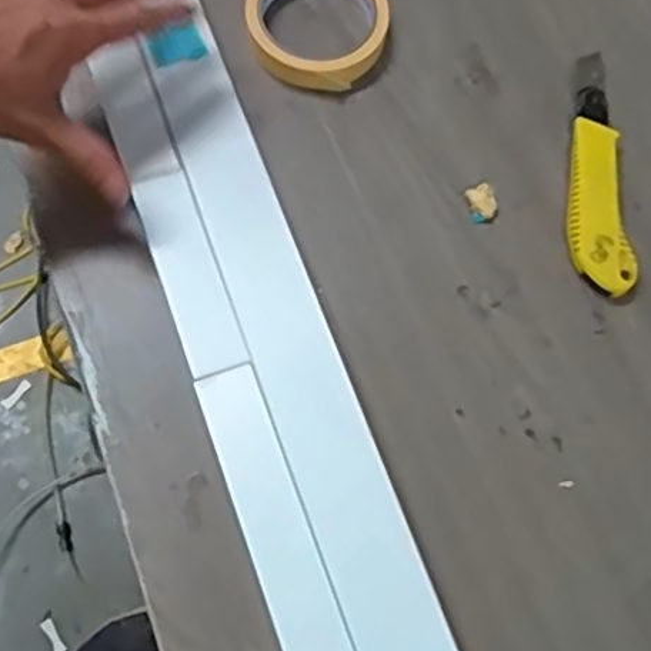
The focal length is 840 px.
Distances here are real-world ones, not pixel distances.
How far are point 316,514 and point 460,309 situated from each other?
0.154 metres

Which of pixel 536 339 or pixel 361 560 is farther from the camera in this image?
pixel 536 339

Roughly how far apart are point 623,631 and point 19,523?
42.89 inches

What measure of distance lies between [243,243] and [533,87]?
0.231 m

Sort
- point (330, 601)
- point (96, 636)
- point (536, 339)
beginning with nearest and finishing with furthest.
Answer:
point (330, 601)
point (536, 339)
point (96, 636)

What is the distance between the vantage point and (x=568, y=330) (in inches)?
20.51

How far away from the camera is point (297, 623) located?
44.9 cm

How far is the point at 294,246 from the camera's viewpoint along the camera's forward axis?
0.514m

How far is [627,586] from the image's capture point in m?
0.465

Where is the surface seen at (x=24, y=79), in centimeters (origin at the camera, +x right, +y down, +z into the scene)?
(-15.7, -12.9, 43.1)

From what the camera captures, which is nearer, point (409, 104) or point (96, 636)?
point (409, 104)

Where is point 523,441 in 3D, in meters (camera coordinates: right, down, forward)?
(0.115, 0.067, 0.495)

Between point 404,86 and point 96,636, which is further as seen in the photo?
point 96,636

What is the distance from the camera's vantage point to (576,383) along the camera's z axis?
0.511 meters

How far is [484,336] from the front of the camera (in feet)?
1.694

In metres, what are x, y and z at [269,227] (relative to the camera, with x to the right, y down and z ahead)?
(-0.035, -0.060, 0.513)

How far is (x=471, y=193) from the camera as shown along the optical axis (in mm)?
540

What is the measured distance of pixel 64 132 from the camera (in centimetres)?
45.1

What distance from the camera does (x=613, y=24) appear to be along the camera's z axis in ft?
1.948

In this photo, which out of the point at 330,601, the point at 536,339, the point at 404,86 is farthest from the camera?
the point at 404,86

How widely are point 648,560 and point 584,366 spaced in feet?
0.376

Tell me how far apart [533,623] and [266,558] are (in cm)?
14.5

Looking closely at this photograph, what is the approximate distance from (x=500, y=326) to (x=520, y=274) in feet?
0.120
